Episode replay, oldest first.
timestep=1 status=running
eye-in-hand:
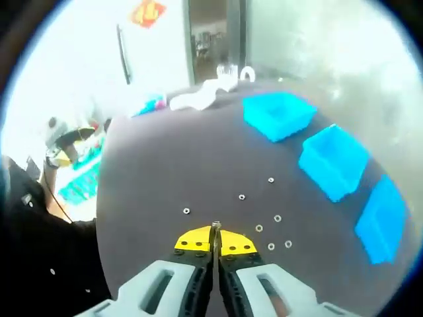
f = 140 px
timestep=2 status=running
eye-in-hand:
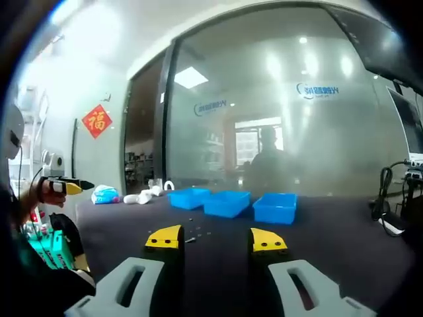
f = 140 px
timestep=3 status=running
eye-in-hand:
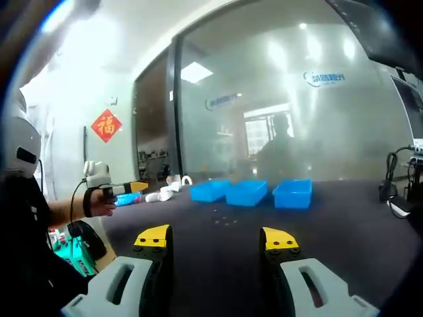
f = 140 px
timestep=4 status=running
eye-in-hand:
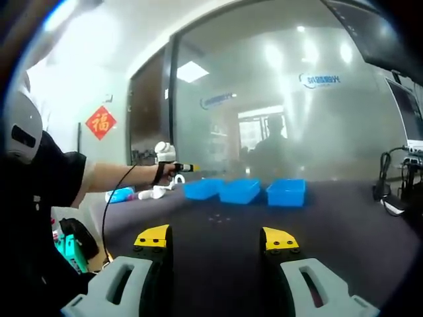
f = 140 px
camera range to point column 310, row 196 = 39.7 centimeters
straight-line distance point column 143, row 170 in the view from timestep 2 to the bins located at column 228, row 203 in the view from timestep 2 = 139.4 centimeters
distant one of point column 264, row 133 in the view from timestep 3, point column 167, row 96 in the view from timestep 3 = point column 167, row 96 in the view from timestep 3
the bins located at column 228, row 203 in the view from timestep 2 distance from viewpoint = 40.3 centimeters
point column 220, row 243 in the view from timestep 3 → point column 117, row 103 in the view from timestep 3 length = 197.1 centimeters
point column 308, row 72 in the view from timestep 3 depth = 50.5 centimeters
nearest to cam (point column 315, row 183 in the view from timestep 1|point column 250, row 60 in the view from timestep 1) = point column 315, row 183 in the view from timestep 1
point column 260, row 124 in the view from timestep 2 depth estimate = 66.3 centimeters
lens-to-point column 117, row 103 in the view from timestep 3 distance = 135.9 centimeters
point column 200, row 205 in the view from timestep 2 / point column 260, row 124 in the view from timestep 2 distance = 47.3 centimeters
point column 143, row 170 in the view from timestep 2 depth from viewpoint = 145.8 centimeters
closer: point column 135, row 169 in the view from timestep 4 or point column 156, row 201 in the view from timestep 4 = point column 135, row 169 in the view from timestep 4
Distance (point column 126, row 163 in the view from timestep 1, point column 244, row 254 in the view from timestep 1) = 28.4 centimeters
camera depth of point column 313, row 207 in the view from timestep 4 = 30.9 centimeters
